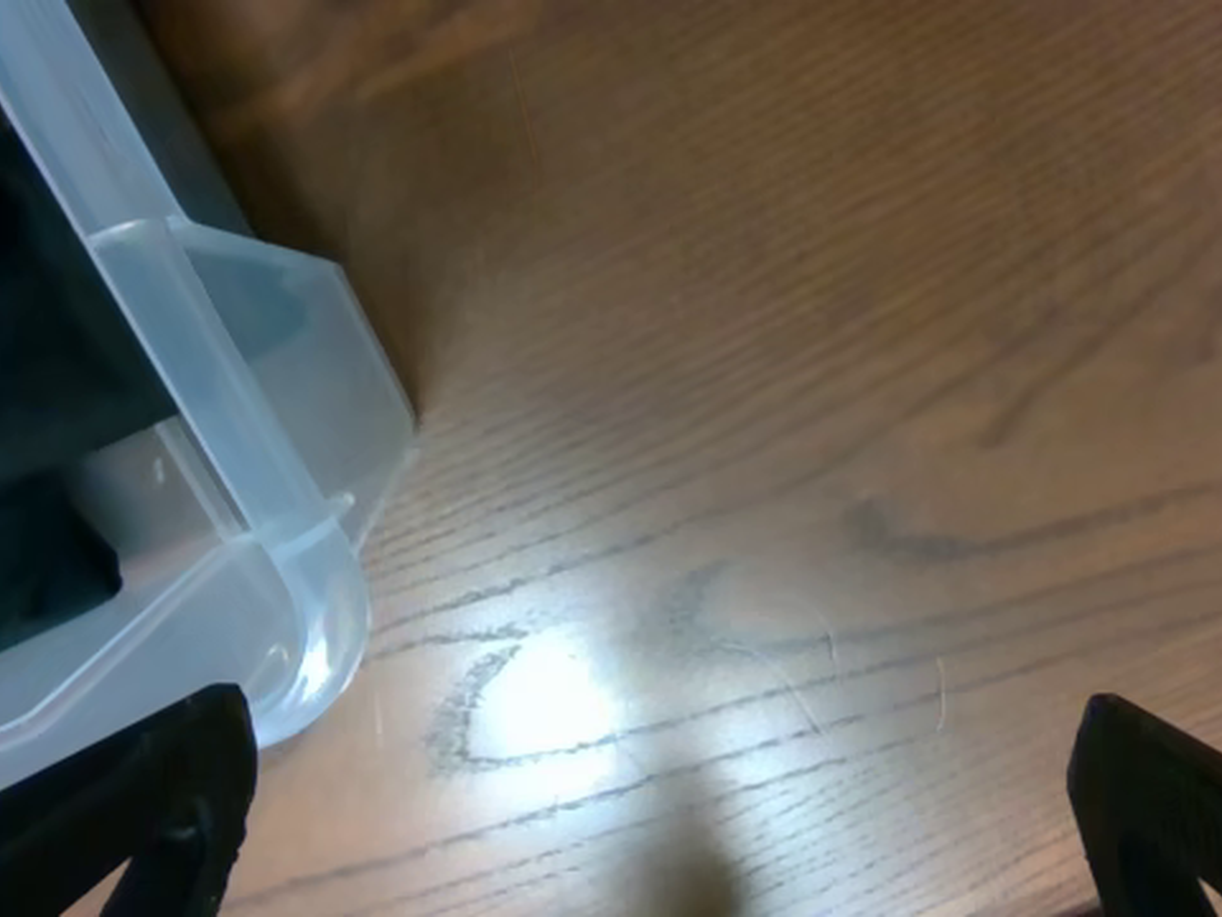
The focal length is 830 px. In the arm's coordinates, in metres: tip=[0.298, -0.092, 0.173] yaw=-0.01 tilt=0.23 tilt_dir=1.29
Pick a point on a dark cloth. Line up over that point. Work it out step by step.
Dark cloth: at (3, 378)
Spot straight below the gripper: (630, 448)
Offset right in the image ≈ -0.151 m
Offset up in the image ≈ 0.031 m
Image right, in the arm's axes = (cos(yaw), sin(yaw)) = (cos(-0.01), sin(-0.01)) = (1.000, -0.010)
Image up, in the arm's axes = (-sin(yaw), cos(yaw)) = (0.010, 1.000)
Move = offset right * image right + offset up * image up = -0.151 * (1.000, -0.010) + 0.031 * (0.010, 1.000) = (-0.151, 0.033) m
New position = tip + move = (0.298, -0.092) + (-0.151, 0.033) = (0.147, -0.059) m
Length of the move = sqrt((-0.151)^2 + 0.033^2) = 0.155 m
Already lined up (within 0.02 m)? 0.155 >= 0.02, so no
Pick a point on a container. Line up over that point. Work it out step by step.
Container: at (248, 625)
Spot straight below the gripper: (630, 448)
Offset right in the image ≈ -0.132 m
Offset up in the image ≈ -0.062 m
Image right, in the arm's axes = (cos(yaw), sin(yaw)) = (cos(-0.01), sin(-0.01)) = (1.000, -0.010)
Image up, in the arm's axes = (-sin(yaw), cos(yaw)) = (0.010, 1.000)
Move = offset right * image right + offset up * image up = -0.132 * (1.000, -0.010) + (-0.062) * (0.010, 1.000) = (-0.133, -0.061) m
New position = tip + move = (0.298, -0.092) + (-0.133, -0.061) = (0.165, -0.153) m
Length of the move = sqrt((-0.133)^2 + (-0.061)^2) = 0.146 m
Already lined up (within 0.02 m)? 0.146 >= 0.02, so no
